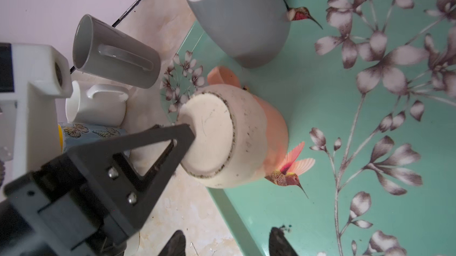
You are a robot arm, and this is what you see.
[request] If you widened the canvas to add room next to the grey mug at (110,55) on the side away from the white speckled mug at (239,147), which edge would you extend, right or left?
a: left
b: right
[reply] a: left
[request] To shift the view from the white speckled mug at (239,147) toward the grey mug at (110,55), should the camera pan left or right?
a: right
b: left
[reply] b: left
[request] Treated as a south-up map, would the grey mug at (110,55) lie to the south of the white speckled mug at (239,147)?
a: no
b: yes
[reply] b: yes
